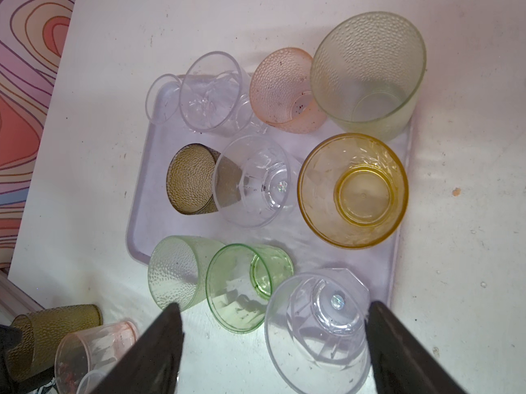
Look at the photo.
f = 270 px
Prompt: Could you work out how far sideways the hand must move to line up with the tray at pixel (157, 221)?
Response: Roughly 16.7 cm left.

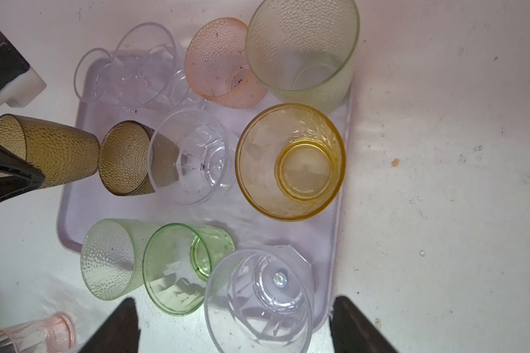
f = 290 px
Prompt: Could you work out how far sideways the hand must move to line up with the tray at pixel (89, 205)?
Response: Roughly 19.8 cm left.

